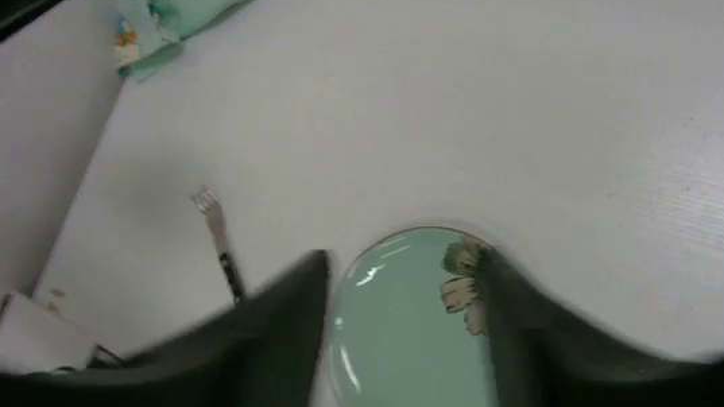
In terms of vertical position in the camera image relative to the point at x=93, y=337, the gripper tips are further up.
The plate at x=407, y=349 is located 355 mm from the end effector's fingertips.
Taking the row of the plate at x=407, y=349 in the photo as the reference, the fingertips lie above it.
